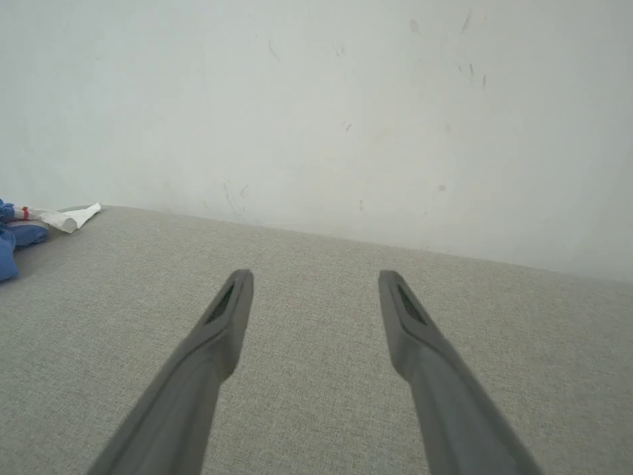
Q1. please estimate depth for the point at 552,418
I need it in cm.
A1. 21.6 centimetres

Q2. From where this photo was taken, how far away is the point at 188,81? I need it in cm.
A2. 54.7 centimetres

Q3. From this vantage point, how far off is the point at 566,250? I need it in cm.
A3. 48.9 centimetres

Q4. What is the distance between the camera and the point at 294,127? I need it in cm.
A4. 52.8 centimetres

